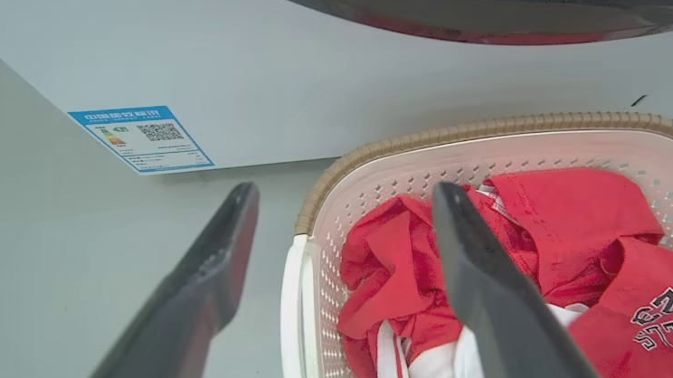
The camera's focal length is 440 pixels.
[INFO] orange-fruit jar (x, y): can't see any orange-fruit jar
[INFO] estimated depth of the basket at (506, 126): 283 mm
